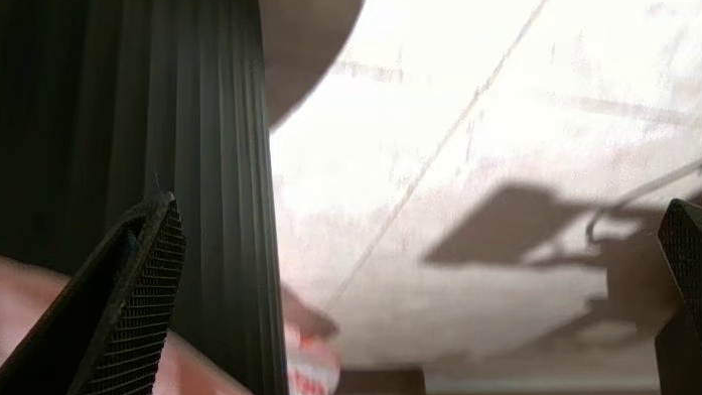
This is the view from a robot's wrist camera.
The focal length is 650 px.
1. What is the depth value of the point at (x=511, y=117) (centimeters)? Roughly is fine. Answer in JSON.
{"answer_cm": 44}
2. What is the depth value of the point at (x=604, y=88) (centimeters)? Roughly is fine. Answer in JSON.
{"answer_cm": 41}
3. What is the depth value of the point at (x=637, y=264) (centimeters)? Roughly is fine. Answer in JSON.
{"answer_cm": 62}
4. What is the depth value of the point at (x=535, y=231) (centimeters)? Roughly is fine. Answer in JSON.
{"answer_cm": 56}
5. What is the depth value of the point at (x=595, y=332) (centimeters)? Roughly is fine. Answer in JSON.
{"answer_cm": 78}
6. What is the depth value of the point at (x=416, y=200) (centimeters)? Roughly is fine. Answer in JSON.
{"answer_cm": 53}
